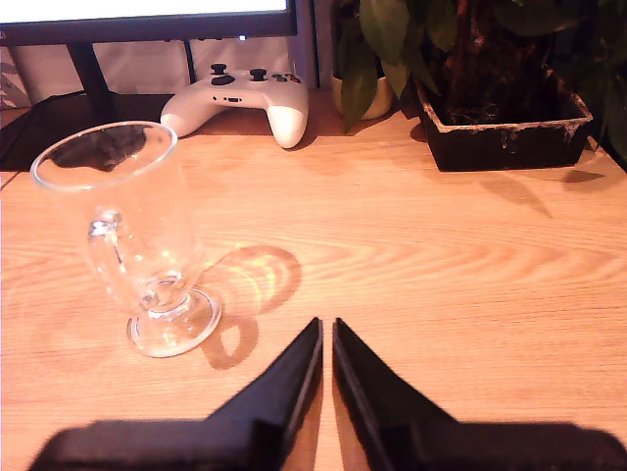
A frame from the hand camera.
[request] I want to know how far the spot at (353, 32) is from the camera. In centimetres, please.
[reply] 41.2 cm
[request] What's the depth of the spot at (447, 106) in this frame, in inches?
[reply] 16.4 in
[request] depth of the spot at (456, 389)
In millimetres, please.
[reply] 224 mm
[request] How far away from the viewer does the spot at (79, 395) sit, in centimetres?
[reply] 23.7 cm
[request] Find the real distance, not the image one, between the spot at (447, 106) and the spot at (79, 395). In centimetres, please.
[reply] 36.7 cm
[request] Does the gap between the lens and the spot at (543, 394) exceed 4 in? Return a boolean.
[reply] true
